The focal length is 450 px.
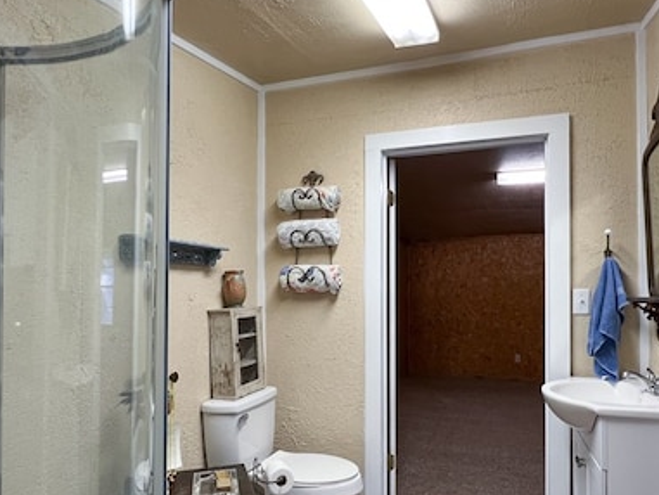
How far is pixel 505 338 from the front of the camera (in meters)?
5.70

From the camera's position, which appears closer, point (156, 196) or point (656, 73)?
point (156, 196)

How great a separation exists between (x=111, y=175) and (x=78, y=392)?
48cm

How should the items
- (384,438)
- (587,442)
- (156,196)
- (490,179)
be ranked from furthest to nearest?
(490,179)
(384,438)
(587,442)
(156,196)

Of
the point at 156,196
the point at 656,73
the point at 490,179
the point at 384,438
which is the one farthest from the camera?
the point at 490,179

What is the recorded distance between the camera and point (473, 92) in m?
2.10

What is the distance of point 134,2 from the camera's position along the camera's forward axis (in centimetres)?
104

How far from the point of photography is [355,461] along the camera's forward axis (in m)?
2.10

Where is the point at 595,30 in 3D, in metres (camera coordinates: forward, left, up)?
(1.93, -1.13, 0.90)

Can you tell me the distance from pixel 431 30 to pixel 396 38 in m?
0.14

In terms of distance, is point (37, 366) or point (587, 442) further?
point (587, 442)

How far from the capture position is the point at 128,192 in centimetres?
102

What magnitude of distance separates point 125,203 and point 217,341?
3.77ft

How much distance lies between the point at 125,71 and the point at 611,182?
184cm

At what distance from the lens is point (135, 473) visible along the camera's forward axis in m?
0.93

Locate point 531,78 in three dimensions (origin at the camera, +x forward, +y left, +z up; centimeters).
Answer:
(202, -90, 73)

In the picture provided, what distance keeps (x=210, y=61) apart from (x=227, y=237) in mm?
801

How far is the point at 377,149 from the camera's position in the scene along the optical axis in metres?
2.22

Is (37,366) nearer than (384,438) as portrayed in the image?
Yes

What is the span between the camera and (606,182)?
1874 millimetres

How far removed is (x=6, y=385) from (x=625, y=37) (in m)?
2.46

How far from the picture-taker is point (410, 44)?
6.31 feet

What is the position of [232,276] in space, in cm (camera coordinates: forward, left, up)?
(212, 45, -15)
